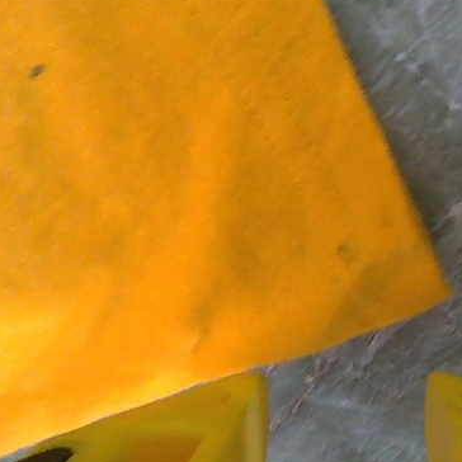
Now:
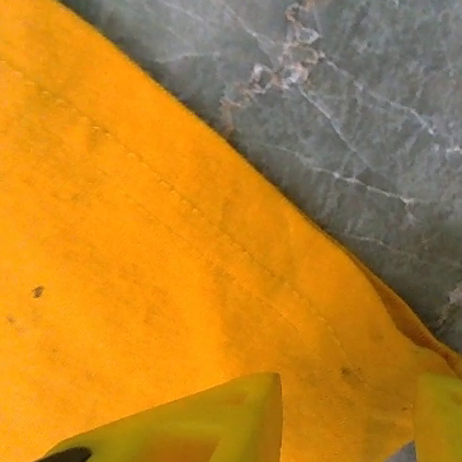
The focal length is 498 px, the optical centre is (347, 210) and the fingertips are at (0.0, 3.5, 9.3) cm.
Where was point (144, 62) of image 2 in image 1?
out of view
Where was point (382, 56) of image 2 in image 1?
out of view
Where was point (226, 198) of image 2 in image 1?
[291, 39]
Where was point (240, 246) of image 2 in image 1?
[284, 94]
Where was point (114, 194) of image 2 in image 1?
out of view
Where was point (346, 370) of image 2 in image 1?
[345, 247]
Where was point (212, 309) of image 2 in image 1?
[228, 150]
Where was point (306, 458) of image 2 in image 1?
[263, 324]
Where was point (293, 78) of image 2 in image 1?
out of view
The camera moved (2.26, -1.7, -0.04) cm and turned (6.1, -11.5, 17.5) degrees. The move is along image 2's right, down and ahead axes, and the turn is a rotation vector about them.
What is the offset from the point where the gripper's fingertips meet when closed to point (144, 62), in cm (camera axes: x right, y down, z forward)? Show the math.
In image 1: out of view, so can't triangulate
Estimated depth ≈ 8.5 cm
Right of the camera = (x − centre x) × depth / focal length = (144 − 347) × 8.5 / 498 = -3.5 cm
Down from the camera = (y − centre y) × depth / focal length = (62 − 210) × 8.5 / 498 = -2.5 cm
From the fingertips = (right, down, depth) − fingertips = (-3.5, -2.5, 8.5) − (0.0, 3.5, 9.3) = (-3.5, -6.0, -0.8) cm
Between the fingers? no
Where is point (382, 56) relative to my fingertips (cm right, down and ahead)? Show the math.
In image 1: out of view, so can't triangulate
Estimated depth ≈ 8.4 cm
Right of the camera = (x − centre x) × depth / focal length = (382 − 347) × 8.4 / 498 = 0.6 cm
Down from the camera = (y − centre y) × depth / focal length = (56 − 210) × 8.4 / 498 = -2.6 cm
From the fingertips = (right, down, depth) − fingertips = (0.6, -2.6, 8.4) − (0.0, 3.5, 9.3) = (0.6, -6.1, -0.9) cm
Between the fingers? no
